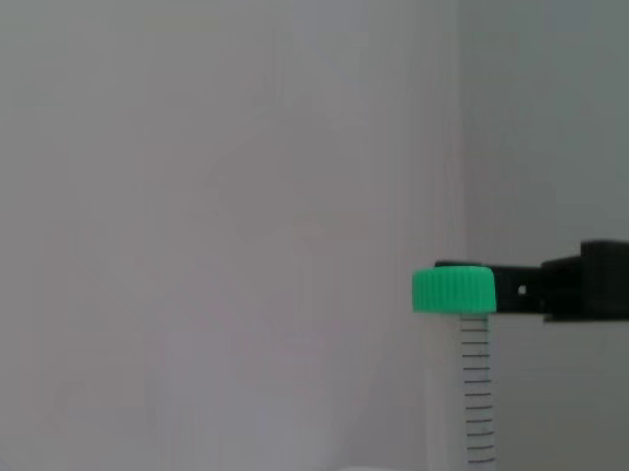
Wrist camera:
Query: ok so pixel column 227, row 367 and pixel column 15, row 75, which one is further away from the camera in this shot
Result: Pixel column 227, row 367
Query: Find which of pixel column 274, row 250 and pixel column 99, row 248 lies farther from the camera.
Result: Pixel column 274, row 250
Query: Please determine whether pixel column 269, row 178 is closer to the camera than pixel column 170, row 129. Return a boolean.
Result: False
